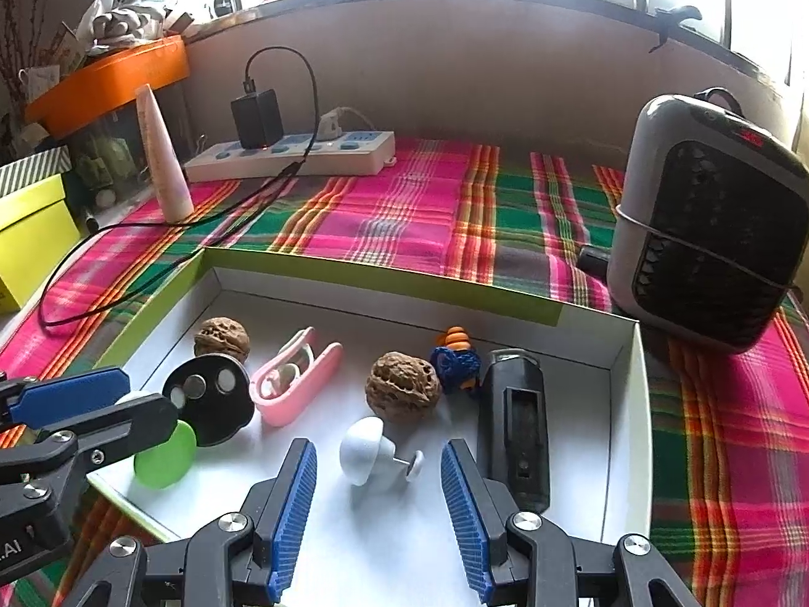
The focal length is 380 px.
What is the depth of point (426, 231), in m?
0.256
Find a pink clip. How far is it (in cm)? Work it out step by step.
Pixel: (301, 384)
Edges: (275, 356), (316, 396)
Size in pixels = sqrt((316 - 275)**2 + (396 - 356)**2) = 57 px
True size ~ 2.5 cm
Distance from the camera = focal length * true size / size in pixels = 380 * 2.5 / 57 = 16.7 cm
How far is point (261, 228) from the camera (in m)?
0.286
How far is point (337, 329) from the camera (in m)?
0.199
